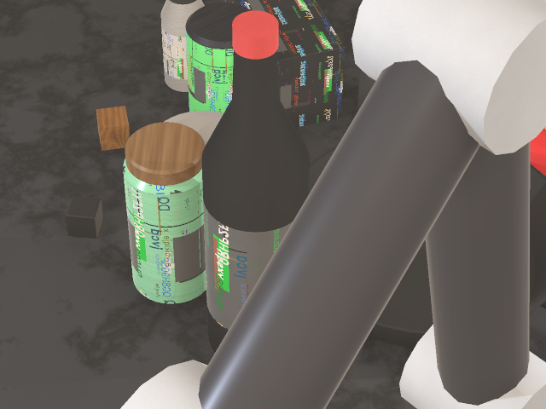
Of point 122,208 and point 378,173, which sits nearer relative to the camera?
point 378,173

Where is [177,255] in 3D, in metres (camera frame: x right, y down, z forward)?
(-0.074, 0.040, 1.074)

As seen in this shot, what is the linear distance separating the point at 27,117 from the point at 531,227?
0.48m

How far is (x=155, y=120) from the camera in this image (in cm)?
128.8

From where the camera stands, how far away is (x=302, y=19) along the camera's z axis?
49.84 inches

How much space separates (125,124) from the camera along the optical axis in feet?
4.07

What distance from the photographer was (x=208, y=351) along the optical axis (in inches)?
42.63

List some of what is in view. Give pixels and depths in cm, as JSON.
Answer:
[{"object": "block", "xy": [113, 127], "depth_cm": 124.0}, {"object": "bottle", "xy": [249, 175], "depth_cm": 93.7}]

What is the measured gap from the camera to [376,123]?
0.61 m

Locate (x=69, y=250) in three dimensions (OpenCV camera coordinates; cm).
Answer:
(-17.1, 3.9, 116.2)

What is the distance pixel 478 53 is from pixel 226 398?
18.4 centimetres

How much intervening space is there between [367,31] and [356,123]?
43 millimetres

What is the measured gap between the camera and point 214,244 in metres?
0.99

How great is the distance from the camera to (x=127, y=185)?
1.04 meters

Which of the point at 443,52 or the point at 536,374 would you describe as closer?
the point at 443,52

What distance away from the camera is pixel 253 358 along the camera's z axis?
601mm

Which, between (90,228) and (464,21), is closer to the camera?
(464,21)

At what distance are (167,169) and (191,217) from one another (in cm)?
5.2
